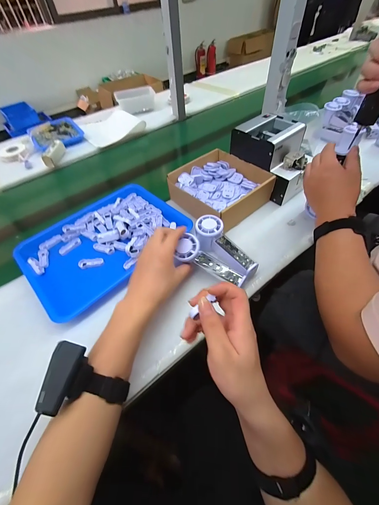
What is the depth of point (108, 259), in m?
0.493
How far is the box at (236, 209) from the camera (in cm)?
56.3
